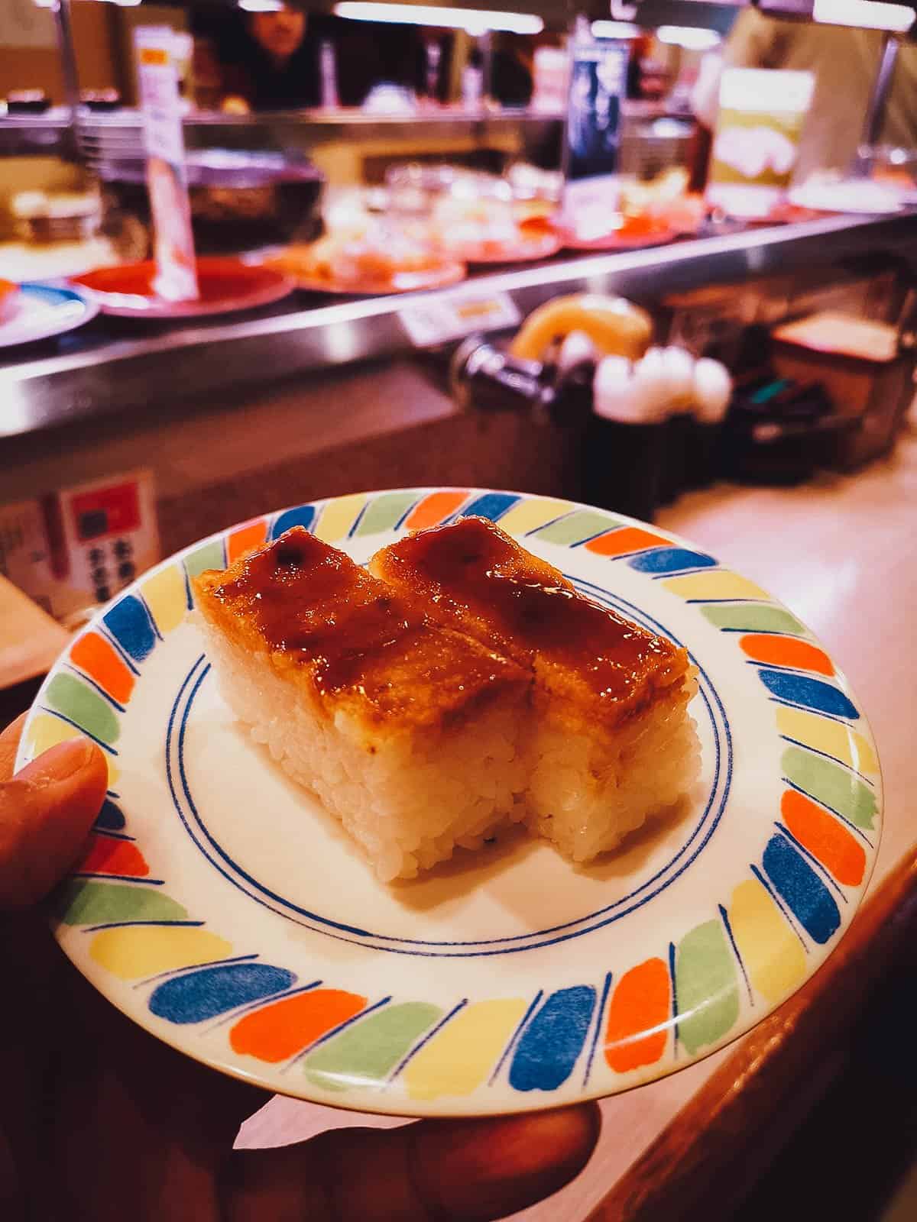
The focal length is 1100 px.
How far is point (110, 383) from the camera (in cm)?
27.0
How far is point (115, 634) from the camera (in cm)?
20.6
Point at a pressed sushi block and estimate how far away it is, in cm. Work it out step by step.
Position in the image: (452, 694)
Endpoints: (202, 617), (697, 767)
Apparent span = √((697 - 202)² + (767 - 617)²) = 517 px
Physical span ≈ 8.7 cm
Depth = focal length × physical span / apparent span = 1100 × 8.7 / 517 = 18.5 cm
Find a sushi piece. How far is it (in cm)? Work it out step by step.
Position in the image: (368, 700)
Endpoints: (231, 566), (500, 825)
Apparent span = √((500 - 231)² + (825 - 566)²) = 373 px
Physical span ≈ 6.2 cm
Depth = focal length × physical span / apparent span = 1100 × 6.2 / 373 = 18.3 cm
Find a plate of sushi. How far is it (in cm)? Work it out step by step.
Position in the image: (458, 800)
Endpoints: (18, 763), (880, 812)
Apparent span = √((880 - 18)² + (812 - 763)²) = 863 px
Physical span ≈ 14.0 cm
Depth = focal length × physical span / apparent span = 1100 × 14.0 / 863 = 17.8 cm
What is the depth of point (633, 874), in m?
0.173
